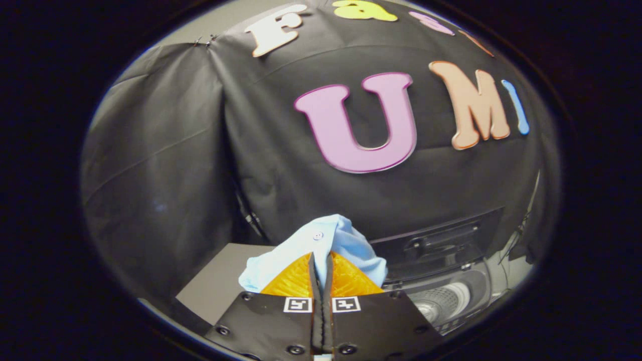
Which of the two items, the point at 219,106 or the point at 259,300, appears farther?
the point at 219,106

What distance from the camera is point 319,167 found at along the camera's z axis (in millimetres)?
496

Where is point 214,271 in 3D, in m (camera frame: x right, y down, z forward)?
(-0.270, 0.235, 0.282)

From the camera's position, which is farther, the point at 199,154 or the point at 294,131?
the point at 294,131

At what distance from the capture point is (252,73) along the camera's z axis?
357 mm

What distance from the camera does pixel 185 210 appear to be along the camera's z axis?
0.975 ft

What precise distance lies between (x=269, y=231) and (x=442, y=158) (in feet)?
2.14

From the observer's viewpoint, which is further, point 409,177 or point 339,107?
point 409,177

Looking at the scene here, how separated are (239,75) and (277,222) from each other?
0.61 metres

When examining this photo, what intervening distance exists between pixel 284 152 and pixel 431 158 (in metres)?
0.43

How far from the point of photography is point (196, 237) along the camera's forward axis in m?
0.31

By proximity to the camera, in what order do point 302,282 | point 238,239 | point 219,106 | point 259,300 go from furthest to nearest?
point 238,239 > point 219,106 > point 302,282 > point 259,300

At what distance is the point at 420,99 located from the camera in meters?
0.31

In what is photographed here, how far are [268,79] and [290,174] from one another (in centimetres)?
35.9

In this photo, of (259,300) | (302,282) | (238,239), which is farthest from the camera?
(238,239)

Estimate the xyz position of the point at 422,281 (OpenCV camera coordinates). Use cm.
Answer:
(26.9, 29.6, 31.5)

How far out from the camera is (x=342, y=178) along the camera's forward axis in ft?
1.63

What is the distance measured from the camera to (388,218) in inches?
20.62

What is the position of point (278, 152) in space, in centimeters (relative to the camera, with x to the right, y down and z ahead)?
(-14.1, -12.1, 47.7)

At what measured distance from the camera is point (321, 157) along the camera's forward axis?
477 mm

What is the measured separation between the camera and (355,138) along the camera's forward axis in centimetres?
42.1

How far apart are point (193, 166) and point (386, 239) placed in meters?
0.50

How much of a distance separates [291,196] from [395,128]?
1.333 ft
